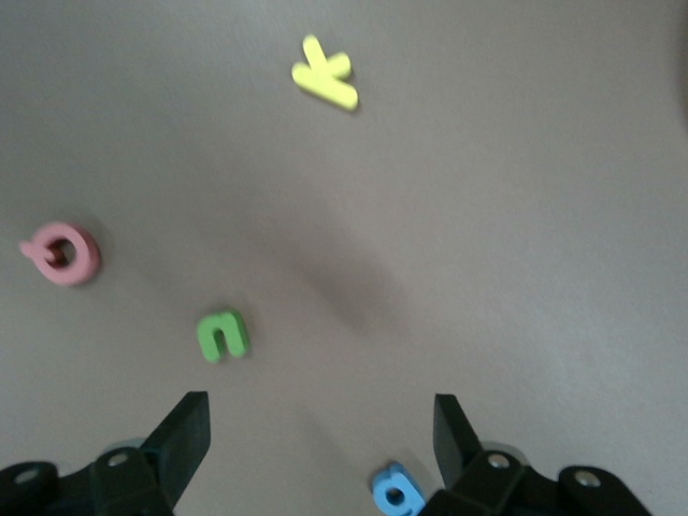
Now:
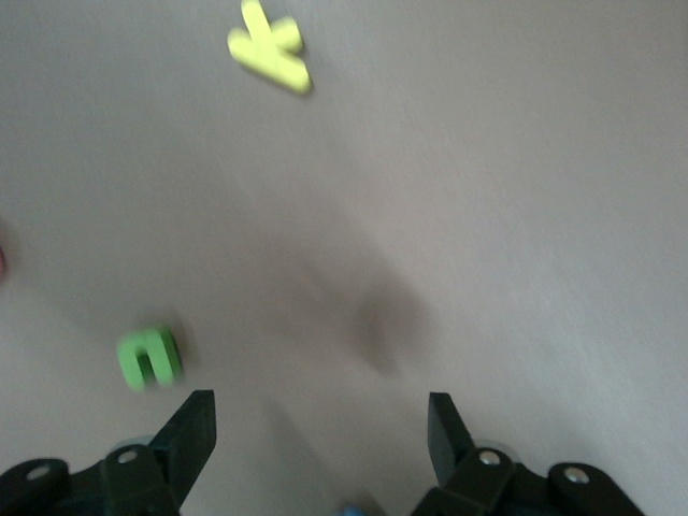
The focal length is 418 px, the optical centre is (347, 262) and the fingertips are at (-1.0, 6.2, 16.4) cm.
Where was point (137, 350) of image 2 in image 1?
[214, 329]
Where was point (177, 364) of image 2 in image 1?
[247, 341]
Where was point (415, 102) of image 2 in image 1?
[444, 116]
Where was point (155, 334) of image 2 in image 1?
[229, 316]
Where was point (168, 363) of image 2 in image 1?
[240, 340]
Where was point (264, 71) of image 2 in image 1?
[321, 94]
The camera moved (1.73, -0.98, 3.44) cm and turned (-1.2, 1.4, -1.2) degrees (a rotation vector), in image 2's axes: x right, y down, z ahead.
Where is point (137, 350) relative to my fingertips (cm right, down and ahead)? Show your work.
Match in image 1: (214, 329)
Lens distortion: small
With the camera's turn undone = (214, 329) rotated by (1.2, -1.4, 1.2) degrees = (202, 318)
Disparity in x = 202 - 137 = 65 px
Pixels from centre = 202 - 347 = -145 px
Depth = (focal length * move right - pixels from centre * move ahead) / disparity = (418 * 1.73 - (-145) * 3.44) / 65 = (723.14 - (-498.8)) / 65 = 1221.94 / 65 = 18.8 cm
Right of the camera = (x - centre x) * depth / focal length = (137 - 347) * 18.8 / 418 = -9.4 cm
Down from the camera = (y - centre y) * depth / focal length = (350 - 262) * 18.8 / 418 = 4.0 cm
Offset = (right, down, depth) - fingertips = (-9.4, 4.0, 18.8) - (-1.0, 6.2, 16.4) = (-8.4, -2.2, 2.4) cm
Would the fingertips close on that exact spot? no
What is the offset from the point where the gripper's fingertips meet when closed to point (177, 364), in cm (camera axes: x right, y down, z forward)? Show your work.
Match in image 1: (247, 341)
Lens distortion: small
With the camera's turn undone = (247, 341) rotated by (1.2, -1.4, 1.2) degrees = (235, 330)
Disparity in x = 235 - 177 = 58 px
Pixels from centre = 235 - 347 = -112 px
Depth = (focal length * move right - pixels from centre * move ahead) / disparity = (418 * 1.73 - (-112) * 3.44) / 58 = (723.14 - (-385.28)) / 58 = 1108.42 / 58 = 19.1 cm
Right of the camera = (x - centre x) * depth / focal length = (177 - 347) * 19.1 / 418 = -7.8 cm
Down from the camera = (y - centre y) * depth / focal length = (364 - 262) * 19.1 / 418 = 4.7 cm
Offset = (right, down, depth) - fingertips = (-7.8, 4.7, 19.1) - (-1.0, 6.2, 16.4) = (-6.8, -1.5, 2.7) cm
Would the fingertips close on that exact spot? no
